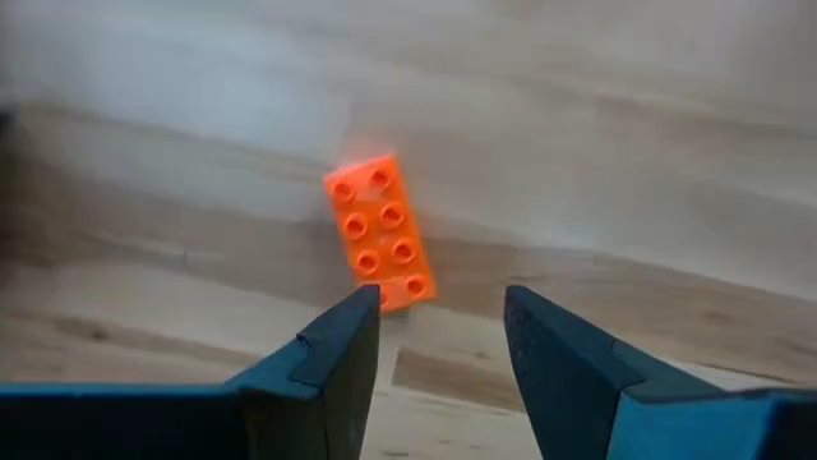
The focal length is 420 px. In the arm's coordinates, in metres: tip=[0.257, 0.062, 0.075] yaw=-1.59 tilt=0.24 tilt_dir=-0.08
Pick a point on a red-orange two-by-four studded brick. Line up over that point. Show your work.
Red-orange two-by-four studded brick: pixel (379, 231)
Going straight down, the gripper lands at: (431, 255)
Offset right in the picture ≈ -0.022 m
Offset up in the picture ≈ 0.013 m
Picture right, in the arm's axes = (cos(yaw), sin(yaw)) = (cos(-1.59), sin(-1.59)) = (-0.019, -1.000)
Picture up, in the arm's axes = (-sin(yaw), cos(yaw)) = (1.000, -0.019)
Move = offset right * picture right + offset up * picture up = -0.022 * (-0.019, -1.000) + 0.013 * (1.000, -0.019) = (0.013, 0.022) m
Target = tip + move = (0.257, 0.062) + (0.013, 0.022) = (0.270, 0.084) m
Distance to move = sqrt(0.013^2 + 0.022^2) = 0.026 m
Lined up before the move (within 0.02 m)? 0.026 >= 0.02, so no
